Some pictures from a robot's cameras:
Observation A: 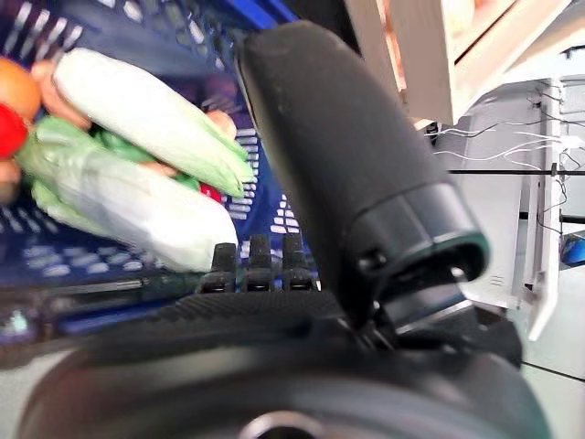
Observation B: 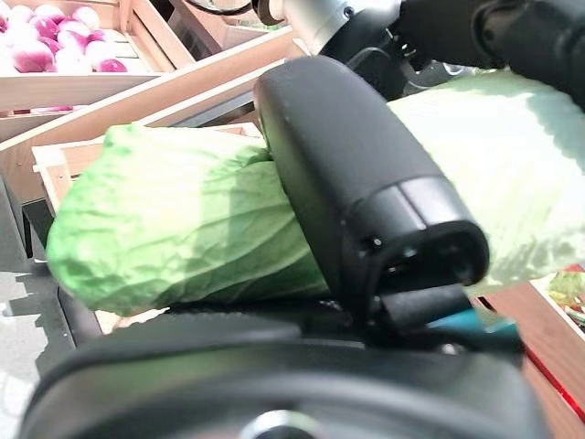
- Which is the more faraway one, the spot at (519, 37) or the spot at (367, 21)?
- The spot at (367, 21)
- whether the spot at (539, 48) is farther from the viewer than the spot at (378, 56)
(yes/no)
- No
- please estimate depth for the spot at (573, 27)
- ~0.085 meters
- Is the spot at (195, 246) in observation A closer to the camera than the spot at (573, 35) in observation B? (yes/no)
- No
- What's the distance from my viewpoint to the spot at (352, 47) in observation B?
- ~0.166 meters
